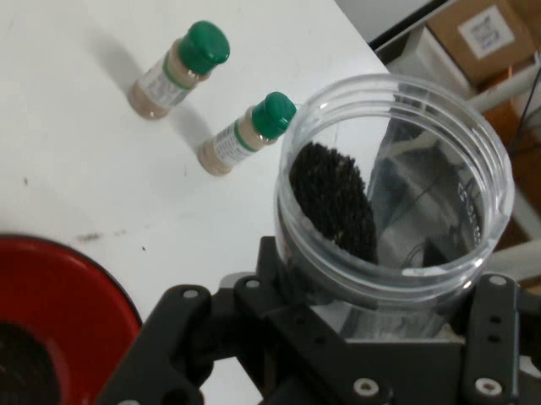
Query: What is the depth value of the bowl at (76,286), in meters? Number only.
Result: 0.312
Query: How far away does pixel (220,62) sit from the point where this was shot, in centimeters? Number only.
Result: 40.2
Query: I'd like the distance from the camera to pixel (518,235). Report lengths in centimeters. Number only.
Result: 135.1
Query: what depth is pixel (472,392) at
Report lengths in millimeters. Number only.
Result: 95
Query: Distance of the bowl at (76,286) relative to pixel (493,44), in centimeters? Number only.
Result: 121.7
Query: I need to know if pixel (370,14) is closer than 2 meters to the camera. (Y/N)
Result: Y
